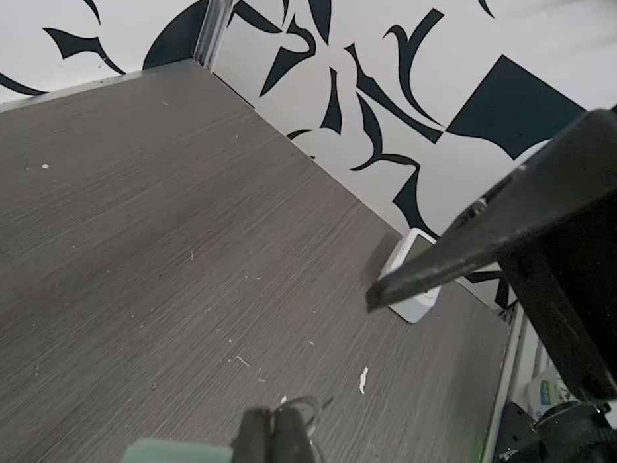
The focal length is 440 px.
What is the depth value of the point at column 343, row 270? 25.8 inches
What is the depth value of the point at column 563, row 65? 24.6 inches
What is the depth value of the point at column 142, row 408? 16.3 inches
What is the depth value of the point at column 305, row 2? 29.8 inches
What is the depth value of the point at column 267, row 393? 19.0 inches
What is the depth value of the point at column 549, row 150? 5.0 inches
